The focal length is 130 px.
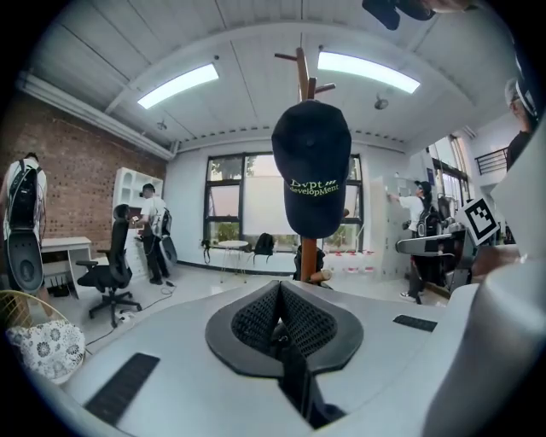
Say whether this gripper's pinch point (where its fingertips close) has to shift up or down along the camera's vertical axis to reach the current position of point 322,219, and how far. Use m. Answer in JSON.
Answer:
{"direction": "up", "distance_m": 0.049}

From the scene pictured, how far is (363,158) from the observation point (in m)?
2.331

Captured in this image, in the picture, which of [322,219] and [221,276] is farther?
[221,276]

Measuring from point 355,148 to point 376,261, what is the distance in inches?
91.00

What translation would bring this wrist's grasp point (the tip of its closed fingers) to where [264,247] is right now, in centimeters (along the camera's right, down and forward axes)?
(-24.8, 53.3, 233.5)

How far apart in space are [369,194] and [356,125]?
4.565ft

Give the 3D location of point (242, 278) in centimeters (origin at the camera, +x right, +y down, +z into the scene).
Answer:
(-60.2, 109.1, 213.8)

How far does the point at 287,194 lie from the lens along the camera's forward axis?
0.245m

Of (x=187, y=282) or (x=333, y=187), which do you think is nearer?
(x=333, y=187)

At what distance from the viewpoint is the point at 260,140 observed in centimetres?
240.1

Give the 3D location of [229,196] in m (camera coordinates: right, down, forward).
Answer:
(-1.063, -0.470, 2.774)

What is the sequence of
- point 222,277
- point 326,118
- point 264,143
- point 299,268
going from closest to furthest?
point 326,118, point 299,268, point 222,277, point 264,143

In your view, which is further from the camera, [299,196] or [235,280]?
[235,280]

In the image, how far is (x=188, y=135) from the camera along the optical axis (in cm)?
224.6

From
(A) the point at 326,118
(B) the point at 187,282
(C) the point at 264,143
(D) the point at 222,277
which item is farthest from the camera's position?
(C) the point at 264,143

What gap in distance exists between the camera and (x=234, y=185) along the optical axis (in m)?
2.743

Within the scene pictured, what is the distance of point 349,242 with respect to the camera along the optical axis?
2.566 meters

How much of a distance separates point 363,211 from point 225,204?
303.2cm

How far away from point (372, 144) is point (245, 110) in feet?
8.476

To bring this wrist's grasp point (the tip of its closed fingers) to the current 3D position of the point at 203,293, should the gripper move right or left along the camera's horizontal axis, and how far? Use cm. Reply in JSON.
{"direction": "left", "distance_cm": 106.4}

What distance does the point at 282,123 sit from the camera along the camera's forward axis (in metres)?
0.208

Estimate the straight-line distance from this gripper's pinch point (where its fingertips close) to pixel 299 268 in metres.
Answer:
0.200

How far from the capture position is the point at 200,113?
1.708m

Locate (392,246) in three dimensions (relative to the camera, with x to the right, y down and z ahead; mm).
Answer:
(1995, 492, 1746)

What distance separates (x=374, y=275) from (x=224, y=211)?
130.37 inches

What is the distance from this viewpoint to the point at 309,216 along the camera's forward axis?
0.237 meters

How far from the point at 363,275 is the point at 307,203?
103.63 inches
